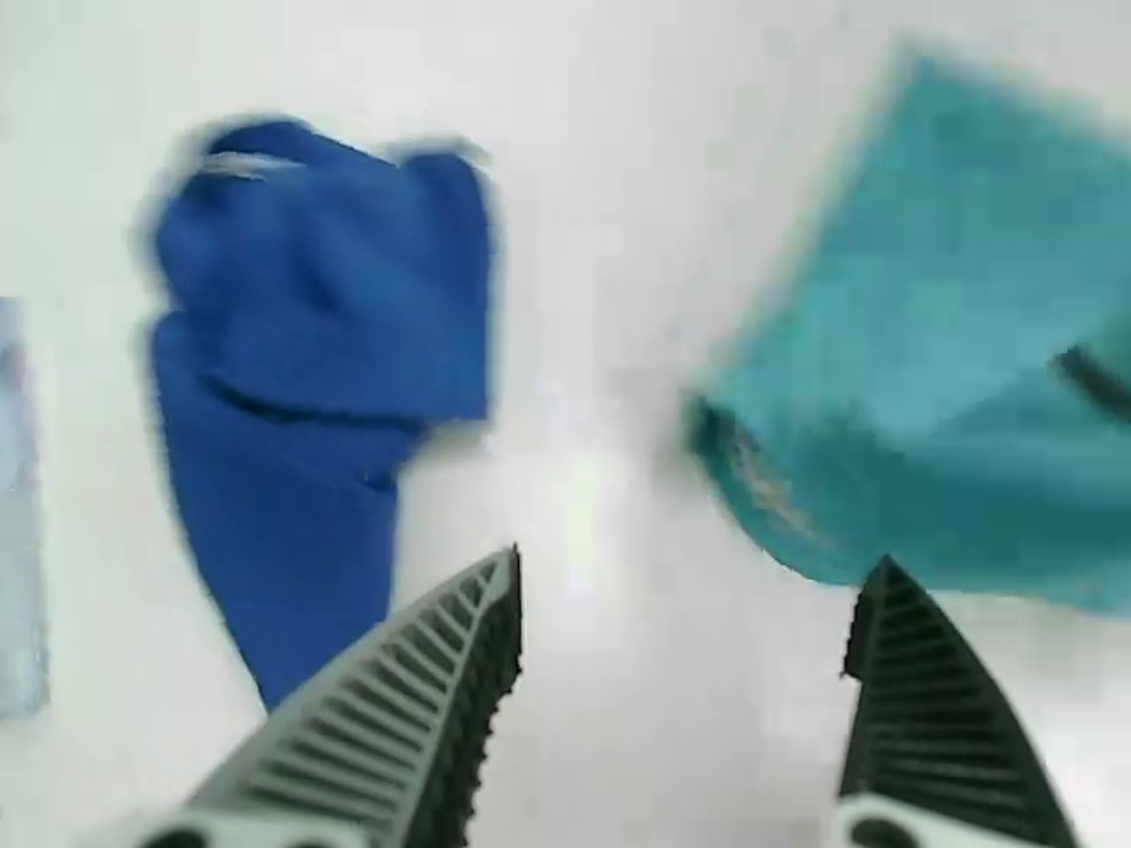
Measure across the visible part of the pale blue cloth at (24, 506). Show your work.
Real size ≈ 17.1 cm
Opposite edges: (24, 366), (24, 716)
Apparent size = 716 - 366 = 350 px
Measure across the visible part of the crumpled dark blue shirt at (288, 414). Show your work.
Real size ≈ 13.2 cm
Opposite edges: (156, 411), (483, 419)
Apparent size = √((483 - 156)² + (419 - 411)²) = 327 px
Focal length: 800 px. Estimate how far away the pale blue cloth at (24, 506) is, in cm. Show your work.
Distance from the camera = focal length × real size / apparent size = 800 × 17.1 / 350 = 39.1 cm
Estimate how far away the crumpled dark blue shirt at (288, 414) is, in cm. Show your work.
Distance from the camera = focal length × real size / apparent size = 800 × 13.2 / 327 = 32.3 cm
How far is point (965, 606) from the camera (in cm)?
26.1
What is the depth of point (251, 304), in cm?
30.5
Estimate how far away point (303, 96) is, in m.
0.348
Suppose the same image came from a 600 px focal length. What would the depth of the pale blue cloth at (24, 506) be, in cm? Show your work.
Distance from the camera = focal length × real size / apparent size = 600 × 17.1 / 350 = 29.3 cm
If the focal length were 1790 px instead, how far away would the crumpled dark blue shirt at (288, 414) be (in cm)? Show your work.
Distance from the camera = focal length × real size / apparent size = 1790 × 13.2 / 327 = 72.3 cm
